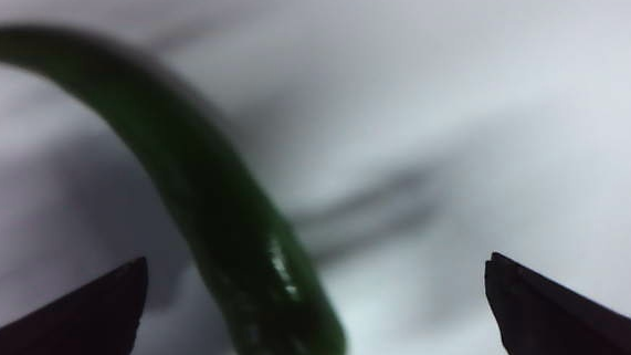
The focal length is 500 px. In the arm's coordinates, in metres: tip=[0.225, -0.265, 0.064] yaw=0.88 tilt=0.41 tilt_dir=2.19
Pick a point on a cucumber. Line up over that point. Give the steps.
Cucumber: pixel (234, 249)
Going straight down, the gripper lands at: (308, 257)
Error right in the image ≈ -0.023 m
Error up in the image ≈ 0.004 m
Image right, in the arm's axes = (cos(yaw), sin(yaw)) = (cos(0.88), sin(0.88)) = (0.637, 0.771)
Image up, in the arm's axes = (-sin(yaw), cos(yaw)) = (-0.771, 0.637)
Move = error right * image right + error up * image up = -0.023 * (0.637, 0.771) + 0.004 * (-0.771, 0.637) = (-0.018, -0.015) m
Target = tip + move = (0.225, -0.265) + (-0.018, -0.015) = (0.207, -0.280) m
Length of the move = sqrt((-0.018)^2 + (-0.015)^2) = 0.023 m
Lined up before moving (within 0.02 m)? 0.023 >= 0.02, so no
